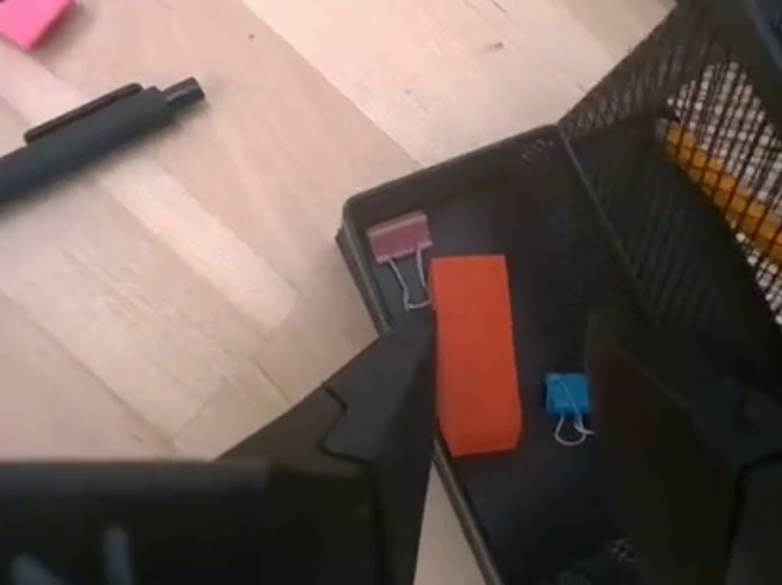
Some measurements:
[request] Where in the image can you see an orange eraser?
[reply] (477, 352)
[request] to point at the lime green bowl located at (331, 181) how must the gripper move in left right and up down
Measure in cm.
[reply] I can't see the lime green bowl here.
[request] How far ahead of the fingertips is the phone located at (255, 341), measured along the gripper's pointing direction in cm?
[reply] I don't see any phone in this image.
